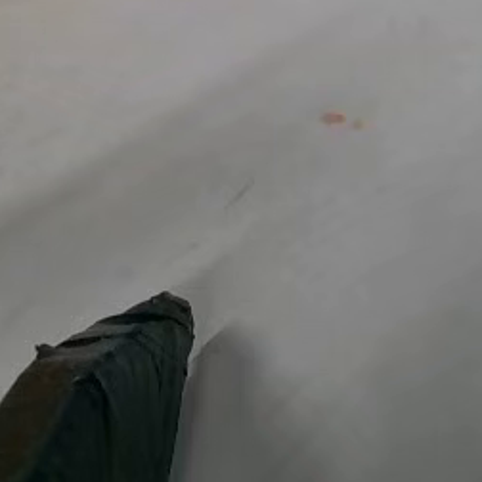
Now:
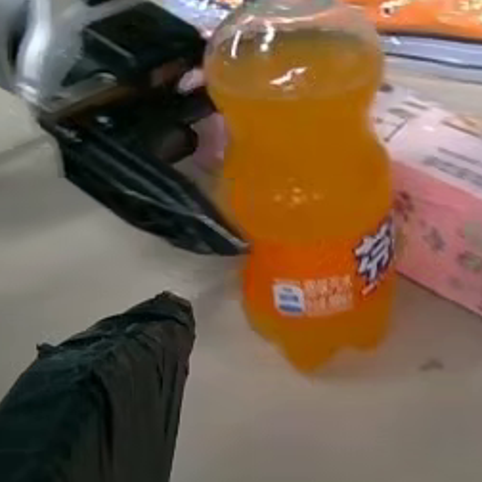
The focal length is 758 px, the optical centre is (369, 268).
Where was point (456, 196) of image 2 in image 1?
out of view
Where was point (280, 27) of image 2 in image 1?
out of view
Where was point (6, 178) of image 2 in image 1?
out of view
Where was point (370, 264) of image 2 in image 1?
out of view
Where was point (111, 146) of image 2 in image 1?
out of view
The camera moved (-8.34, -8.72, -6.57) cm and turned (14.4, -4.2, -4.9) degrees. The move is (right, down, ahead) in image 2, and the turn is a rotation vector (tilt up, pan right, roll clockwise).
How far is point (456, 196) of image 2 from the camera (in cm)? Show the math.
In image 1: out of view, so can't triangulate
Depth ≈ 28.1 cm
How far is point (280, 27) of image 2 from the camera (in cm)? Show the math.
In image 1: out of view, so can't triangulate
Depth ≈ 22.0 cm
